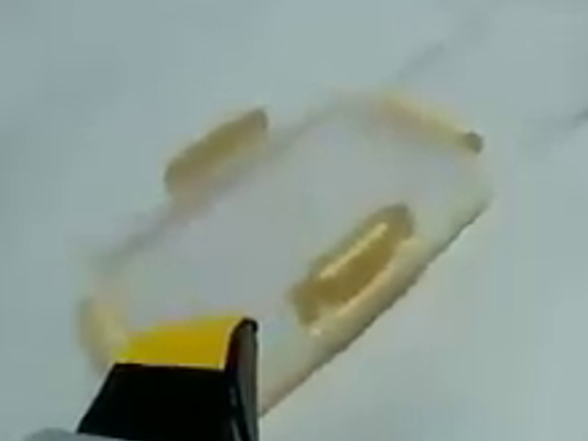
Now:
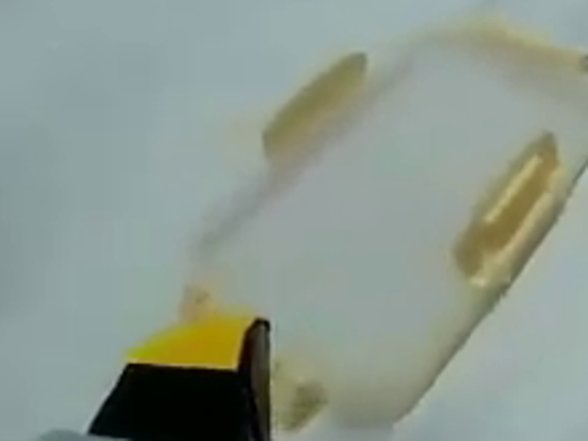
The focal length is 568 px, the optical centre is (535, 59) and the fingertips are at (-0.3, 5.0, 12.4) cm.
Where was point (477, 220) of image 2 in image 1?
[313, 274]
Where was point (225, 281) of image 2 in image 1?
[122, 296]
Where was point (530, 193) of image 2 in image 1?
[378, 256]
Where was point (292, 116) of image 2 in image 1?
[194, 158]
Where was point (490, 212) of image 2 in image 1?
[327, 269]
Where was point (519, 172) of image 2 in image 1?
[365, 236]
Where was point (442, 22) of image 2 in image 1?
[357, 86]
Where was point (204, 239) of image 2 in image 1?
[108, 253]
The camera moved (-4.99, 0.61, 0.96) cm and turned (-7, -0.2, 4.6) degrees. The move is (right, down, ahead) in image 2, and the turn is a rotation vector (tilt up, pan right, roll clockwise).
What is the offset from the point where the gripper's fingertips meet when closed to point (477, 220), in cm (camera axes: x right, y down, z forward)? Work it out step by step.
Match in image 1: (313, 274)
Lens distortion: too large to triangulate
Depth ≈ 17.0 cm
Right of the camera ≈ -1.8 cm
Down from the camera ≈ 5.0 cm
From the fingertips = (right, down, depth) - fingertips = (-1.8, 5.0, 17.0) - (-0.3, 5.0, 12.4) = (-1.5, 0.0, 4.6) cm
If I closed now, would that point be between the fingertips? no
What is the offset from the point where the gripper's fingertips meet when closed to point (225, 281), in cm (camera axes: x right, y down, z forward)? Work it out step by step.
Match in image 1: (122, 296)
Lens distortion: too large to triangulate
Depth ≈ 17.9 cm
Right of the camera ≈ -11.7 cm
Down from the camera ≈ 8.4 cm
From the fingertips = (right, down, depth) - fingertips = (-11.7, 8.4, 17.9) - (-0.3, 5.0, 12.4) = (-11.4, 3.4, 5.5) cm
If I closed now, would that point be between the fingertips? no
